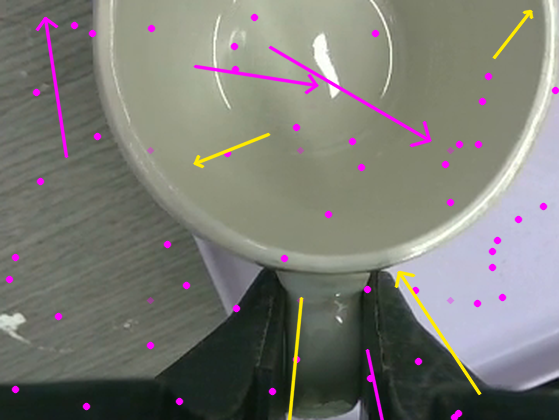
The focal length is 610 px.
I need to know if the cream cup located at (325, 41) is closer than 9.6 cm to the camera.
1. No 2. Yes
1

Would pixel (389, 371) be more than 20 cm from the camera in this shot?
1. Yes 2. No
2

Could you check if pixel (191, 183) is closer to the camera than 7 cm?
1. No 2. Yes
1

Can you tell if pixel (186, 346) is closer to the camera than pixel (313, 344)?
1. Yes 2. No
2

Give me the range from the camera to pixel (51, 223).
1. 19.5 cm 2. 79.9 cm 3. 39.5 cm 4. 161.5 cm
1

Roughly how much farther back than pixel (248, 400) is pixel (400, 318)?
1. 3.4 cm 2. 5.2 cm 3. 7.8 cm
1

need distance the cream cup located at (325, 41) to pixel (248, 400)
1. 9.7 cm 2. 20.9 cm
1

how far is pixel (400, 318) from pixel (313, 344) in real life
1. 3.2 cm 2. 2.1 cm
2

